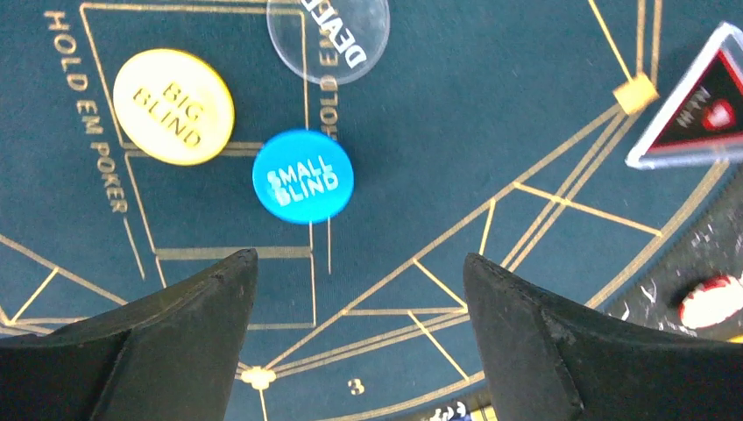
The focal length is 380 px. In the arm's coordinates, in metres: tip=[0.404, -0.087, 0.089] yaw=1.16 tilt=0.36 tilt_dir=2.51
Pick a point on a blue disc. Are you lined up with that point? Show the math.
Blue disc: at (302, 171)
Where the gripper would land: (351, 196)
Offset right in the picture ≈ -0.024 m
Offset up in the picture ≈ 0.015 m
Picture right, in the arm's axes = (cos(yaw), sin(yaw)) = (cos(1.16), sin(1.16)) = (0.399, 0.917)
Picture up, in the arm's axes = (-sin(yaw), cos(yaw)) = (-0.917, 0.399)
Move = offset right · picture right + offset up · picture up = -0.024 · (0.399, 0.917) + 0.015 · (-0.917, 0.399) = (-0.023, -0.016) m
New position = tip + move = (0.404, -0.087) + (-0.023, -0.016) = (0.381, -0.103) m
Distance to move = √((-0.023)² + (-0.016)²) = 0.028 m
Lined up (within 0.02 m)? 0.028 ≥ 0.02, so no
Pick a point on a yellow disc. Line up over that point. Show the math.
Yellow disc: at (173, 107)
Where the gripper would land: (351, 196)
Offset right in the picture ≈ -0.078 m
Offset up in the picture ≈ 0.047 m
Picture right, in the arm's axes = (cos(yaw), sin(yaw)) = (cos(1.16), sin(1.16)) = (0.399, 0.917)
Picture up, in the arm's axes = (-sin(yaw), cos(yaw)) = (-0.917, 0.399)
Move = offset right · picture right + offset up · picture up = -0.078 · (0.399, 0.917) + 0.047 · (-0.917, 0.399) = (-0.074, -0.053) m
New position = tip + move = (0.404, -0.087) + (-0.074, -0.053) = (0.330, -0.140) m
Distance to move = √((-0.074)² + (-0.053)²) = 0.091 m
Already lined up (within 0.02 m)? 0.091 ≥ 0.02, so no
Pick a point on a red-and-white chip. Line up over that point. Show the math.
Red-and-white chip: at (713, 302)
Where the gripper would land: (351, 196)
Offset right in the picture ≈ 0.255 m
Offset up in the picture ≈ -0.094 m
Picture right, in the arm's axes = (cos(yaw), sin(yaw)) = (cos(1.16), sin(1.16)) = (0.399, 0.917)
Picture up, in the arm's axes = (-sin(yaw), cos(yaw)) = (-0.917, 0.399)
Move = offset right · picture right + offset up · picture up = 0.255 · (0.399, 0.917) + (-0.094) · (-0.917, 0.399) = (0.188, 0.196) m
New position = tip + move = (0.404, -0.087) + (0.188, 0.196) = (0.592, 0.109) m
Distance to move = √(0.188² + 0.196²) = 0.272 m
Already lined up (within 0.02 m)? 0.272 ≥ 0.02, so no
